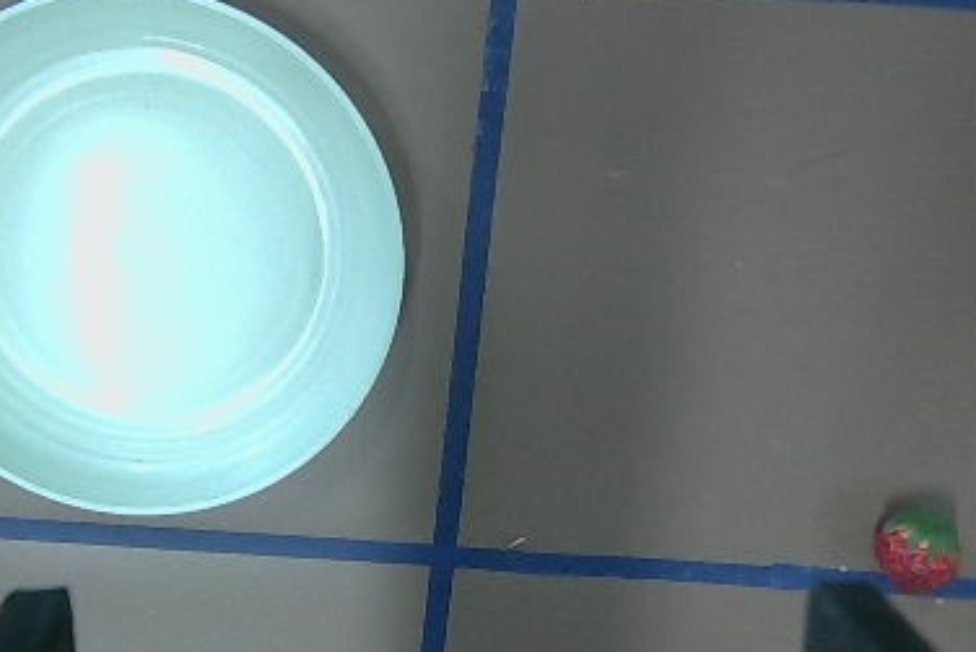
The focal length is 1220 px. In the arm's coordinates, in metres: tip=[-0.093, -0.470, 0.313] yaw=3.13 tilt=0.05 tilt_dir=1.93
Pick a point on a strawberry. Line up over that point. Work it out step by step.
Strawberry: at (915, 541)
Spot straight below the gripper: (384, 219)
Gap right in the image: about 0.207 m
Gap up in the image: about -0.131 m
Image right, in the arm's axes = (cos(yaw), sin(yaw)) = (cos(3.13), sin(3.13)) = (-1.000, 0.012)
Image up, in the arm's axes = (-sin(yaw), cos(yaw)) = (-0.012, -1.000)
Move = gap right * image right + gap up * image up = 0.207 * (-1.000, 0.012) + (-0.131) * (-0.012, -1.000) = (-0.205, 0.133) m
Goal = tip + move = (-0.093, -0.470) + (-0.205, 0.133) = (-0.298, -0.337) m
Distance to move = sqrt((-0.205)^2 + 0.133^2) = 0.244 m
Lined up already (within 0.02 m)? 0.244 >= 0.02, so no
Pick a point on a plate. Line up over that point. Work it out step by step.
Plate: at (136, 248)
Spot straight below the gripper: (384, 219)
Gap right in the image: about -0.094 m
Gap up in the image: about -0.011 m
Image right, in the arm's axes = (cos(yaw), sin(yaw)) = (cos(3.13), sin(3.13)) = (-1.000, 0.012)
Image up, in the arm's axes = (-sin(yaw), cos(yaw)) = (-0.012, -1.000)
Move = gap right * image right + gap up * image up = -0.094 * (-1.000, 0.012) + (-0.011) * (-0.012, -1.000) = (0.094, 0.010) m
Goal = tip + move = (-0.093, -0.470) + (0.094, 0.010) = (0.001, -0.460) m
Distance to move = sqrt(0.094^2 + 0.010^2) = 0.095 m
Lined up already (within 0.02 m)? 0.095 >= 0.02, so no
